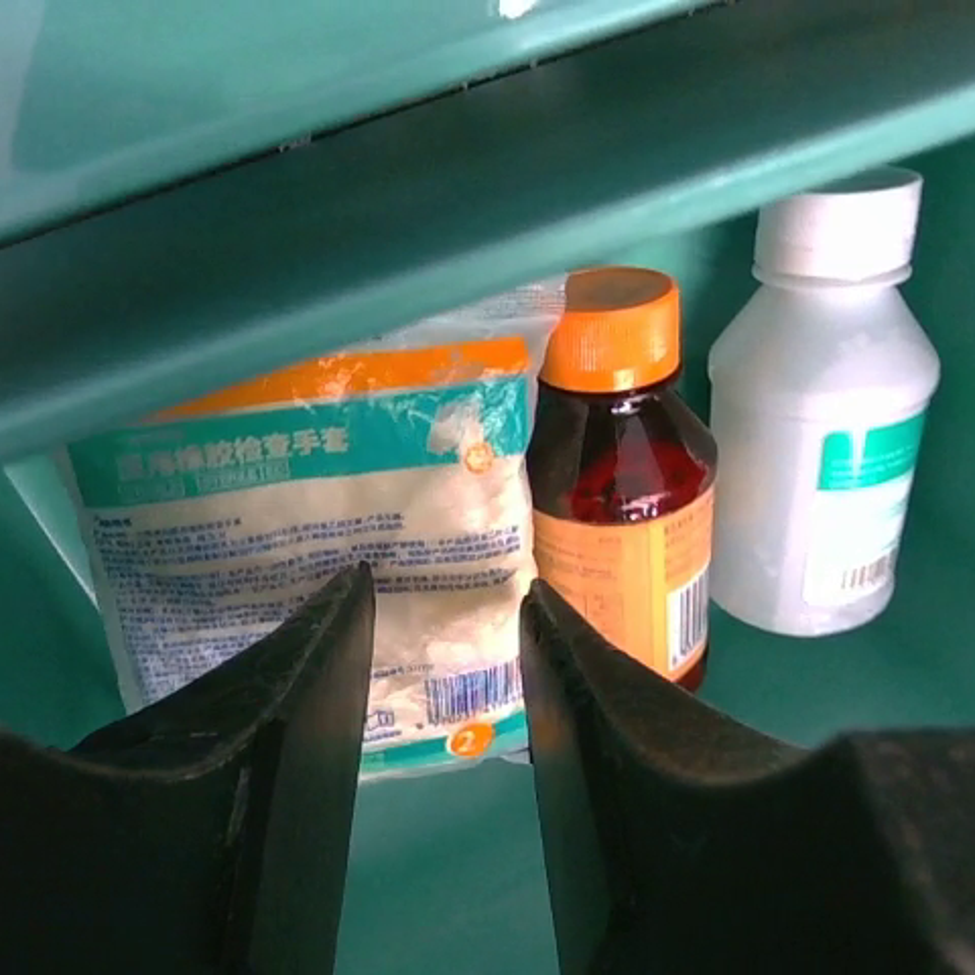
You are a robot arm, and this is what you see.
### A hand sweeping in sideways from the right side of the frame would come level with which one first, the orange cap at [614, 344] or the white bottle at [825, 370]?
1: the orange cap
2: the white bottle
2

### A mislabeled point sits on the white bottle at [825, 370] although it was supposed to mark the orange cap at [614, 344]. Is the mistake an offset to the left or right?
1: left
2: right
2

